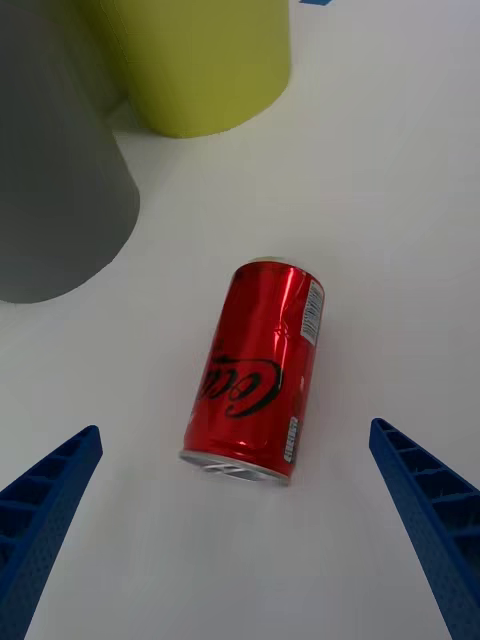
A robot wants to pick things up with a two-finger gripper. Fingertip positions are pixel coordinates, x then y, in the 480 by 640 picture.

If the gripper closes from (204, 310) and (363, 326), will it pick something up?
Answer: Yes

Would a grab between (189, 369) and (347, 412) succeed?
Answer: Yes

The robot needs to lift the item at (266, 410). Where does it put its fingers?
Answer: [[203, 362], [336, 382]]

